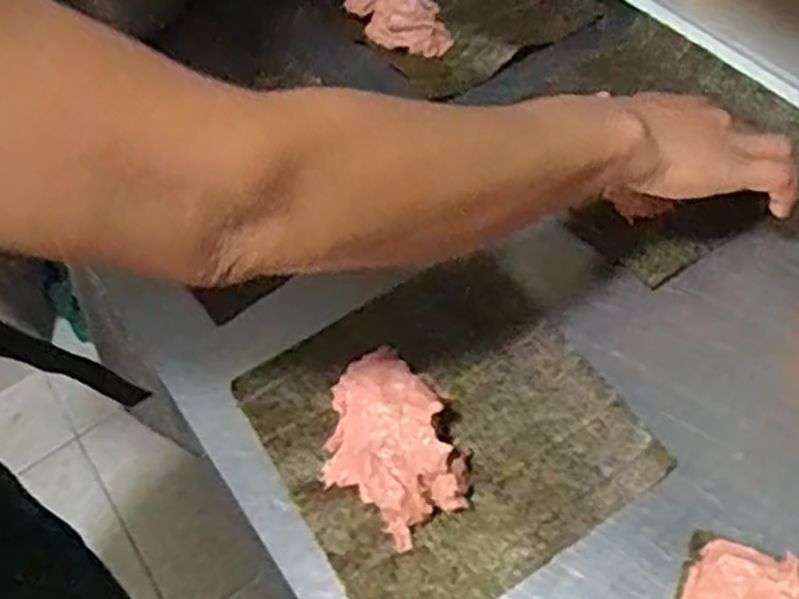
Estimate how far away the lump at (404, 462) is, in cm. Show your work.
Endpoints: (336, 383), (468, 508)
Physical span: about 10.3 cm
Apparent span = sqrt((468 - 336)^2 + (508 - 383)^2) = 182 px
Focal length: about 860 px
Distance = focal length * physical span / apparent span = 860 * 10.3 / 182 = 48.7 cm
